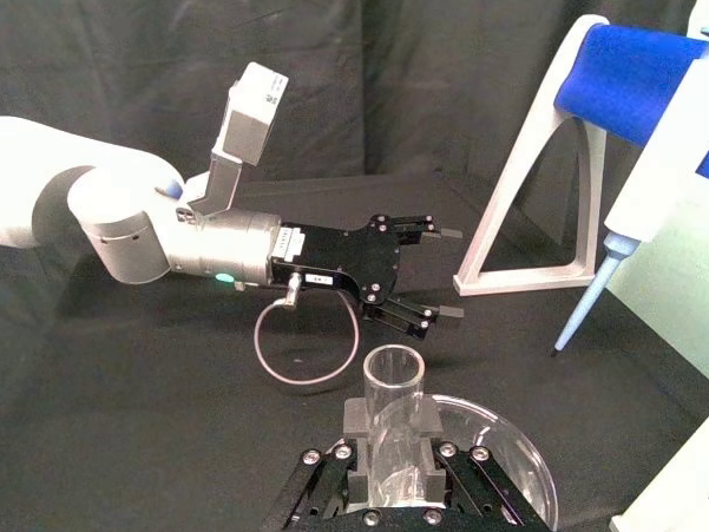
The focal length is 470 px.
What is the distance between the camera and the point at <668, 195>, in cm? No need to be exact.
27 centimetres.
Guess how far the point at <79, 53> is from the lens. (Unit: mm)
634 millimetres.
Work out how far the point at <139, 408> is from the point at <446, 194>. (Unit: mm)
542 millimetres.
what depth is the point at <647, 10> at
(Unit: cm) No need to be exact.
67 centimetres.
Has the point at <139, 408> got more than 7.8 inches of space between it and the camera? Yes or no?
Yes.
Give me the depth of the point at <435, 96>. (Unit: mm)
754 millimetres.
